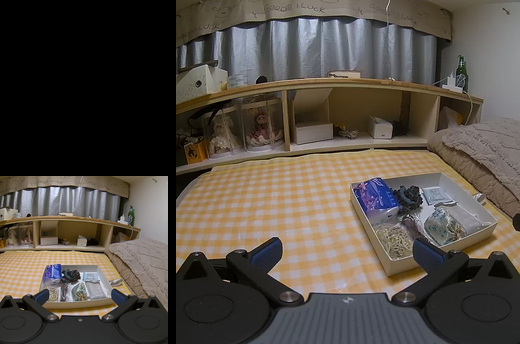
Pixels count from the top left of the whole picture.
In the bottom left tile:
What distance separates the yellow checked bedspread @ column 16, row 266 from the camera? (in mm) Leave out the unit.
544
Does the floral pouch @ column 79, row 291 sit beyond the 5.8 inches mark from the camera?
yes
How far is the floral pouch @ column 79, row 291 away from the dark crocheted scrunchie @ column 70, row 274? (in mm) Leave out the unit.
145
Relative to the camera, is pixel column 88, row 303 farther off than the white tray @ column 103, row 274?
no
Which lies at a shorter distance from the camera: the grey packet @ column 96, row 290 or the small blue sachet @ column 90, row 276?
grey packet
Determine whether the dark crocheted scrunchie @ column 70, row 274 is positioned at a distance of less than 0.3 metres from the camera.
no
